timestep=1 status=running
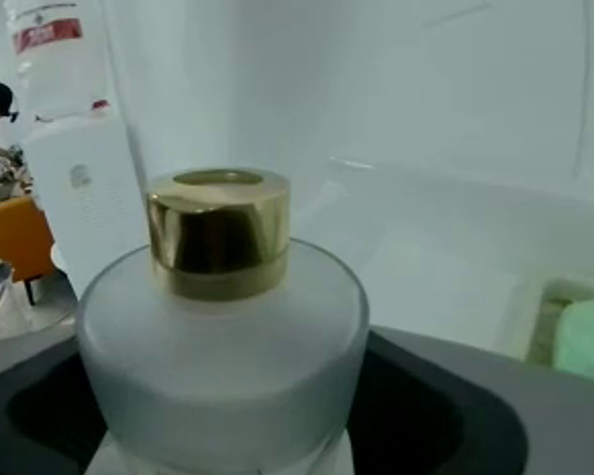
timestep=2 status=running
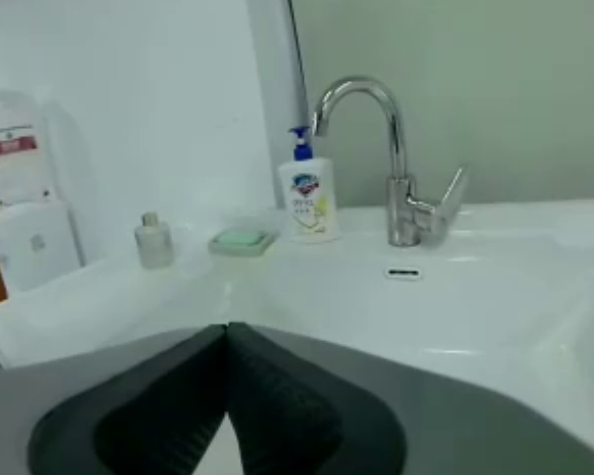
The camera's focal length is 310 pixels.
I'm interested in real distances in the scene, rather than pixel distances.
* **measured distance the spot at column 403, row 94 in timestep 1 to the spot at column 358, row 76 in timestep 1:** 0.04 m
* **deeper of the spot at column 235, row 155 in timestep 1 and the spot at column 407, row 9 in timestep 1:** the spot at column 235, row 155 in timestep 1
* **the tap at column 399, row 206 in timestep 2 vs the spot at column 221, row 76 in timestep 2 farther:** the spot at column 221, row 76 in timestep 2
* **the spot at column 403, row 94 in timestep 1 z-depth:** 0.21 m
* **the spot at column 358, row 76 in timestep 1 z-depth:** 0.23 m
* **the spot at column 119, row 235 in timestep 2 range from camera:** 0.96 m
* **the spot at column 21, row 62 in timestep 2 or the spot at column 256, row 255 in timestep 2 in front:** the spot at column 256, row 255 in timestep 2
